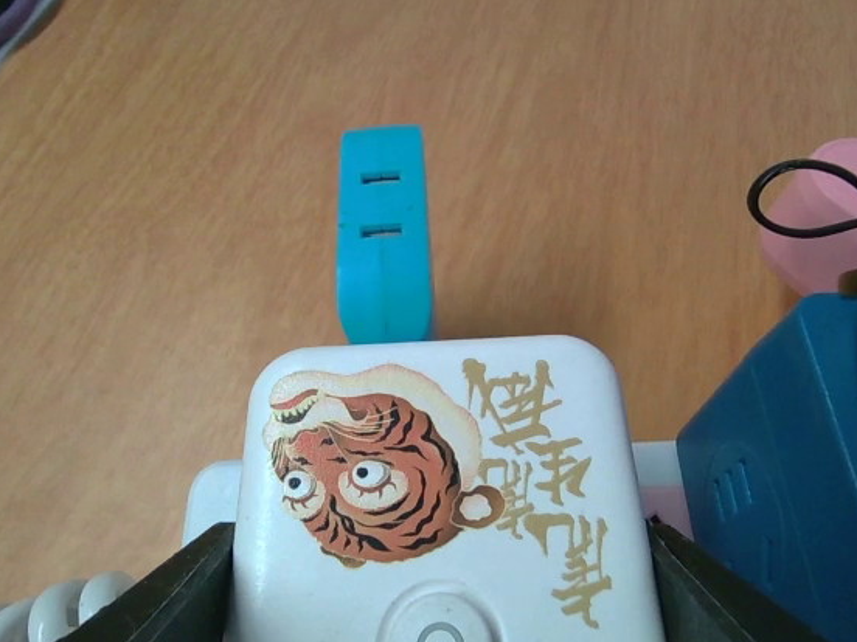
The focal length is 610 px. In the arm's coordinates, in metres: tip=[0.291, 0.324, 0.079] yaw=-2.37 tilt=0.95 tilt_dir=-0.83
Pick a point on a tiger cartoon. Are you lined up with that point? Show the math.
Tiger cartoon: pixel (373, 448)
Spot straight below the gripper: (440, 559)
Offset right in the picture ≈ -0.009 m
Offset up in the picture ≈ 0.012 m
Picture right, in the arm's axes = (cos(yaw), sin(yaw)) = (cos(-2.37), sin(-2.37)) = (-0.717, -0.697)
Picture up, in the arm's axes = (-sin(yaw), cos(yaw)) = (0.697, -0.717)
Move = offset right · picture right + offset up · picture up = -0.009 · (-0.717, -0.697) + 0.012 · (0.697, -0.717) = (0.015, -0.002) m
Goal = tip + move = (0.291, 0.324) + (0.015, -0.002) = (0.306, 0.322) m
Length of the move = √(0.015² + (-0.002)²) = 0.015 m
Lined up (within 0.02 m)? 0.015 < 0.02, so yes
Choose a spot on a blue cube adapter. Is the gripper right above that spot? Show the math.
Blue cube adapter: pixel (384, 239)
Spot straight below the gripper: (440, 559)
Offset right in the picture ≈ -0.010 m
Offset up in the picture ≈ 0.051 m
Picture right, in the arm's axes = (cos(yaw), sin(yaw)) = (cos(-2.37), sin(-2.37)) = (-0.717, -0.697)
Picture up, in the arm's axes = (-sin(yaw), cos(yaw)) = (0.697, -0.717)
Move = offset right · picture right + offset up · picture up = -0.010 · (-0.717, -0.697) + 0.051 · (0.697, -0.717) = (0.043, -0.030) m
Goal = tip + move = (0.291, 0.324) + (0.043, -0.030) = (0.334, 0.294) m
Length of the move = √(0.043² + (-0.030)²) = 0.052 m
Lined up (within 0.02 m)? 0.052 ≥ 0.02, so no
